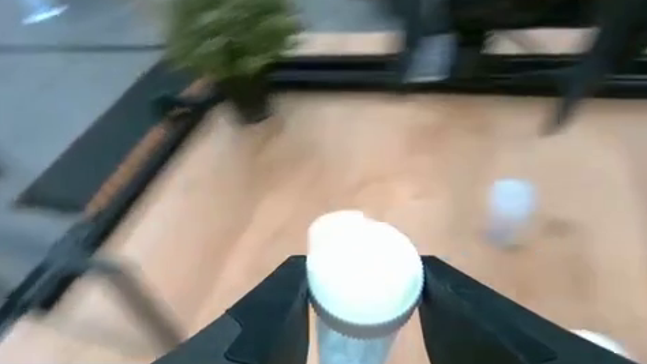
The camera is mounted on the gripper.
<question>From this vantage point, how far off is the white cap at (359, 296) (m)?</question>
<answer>0.090 metres</answer>
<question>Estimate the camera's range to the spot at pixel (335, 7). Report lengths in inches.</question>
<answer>109.0 inches</answer>
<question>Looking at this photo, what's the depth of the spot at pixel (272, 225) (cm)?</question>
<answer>47.5 centimetres</answer>
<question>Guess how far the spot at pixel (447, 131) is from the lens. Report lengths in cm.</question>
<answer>53.8 centimetres</answer>
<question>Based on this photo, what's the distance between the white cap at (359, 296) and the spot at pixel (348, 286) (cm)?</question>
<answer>0.3 centimetres</answer>
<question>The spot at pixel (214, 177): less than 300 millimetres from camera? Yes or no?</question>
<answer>no</answer>
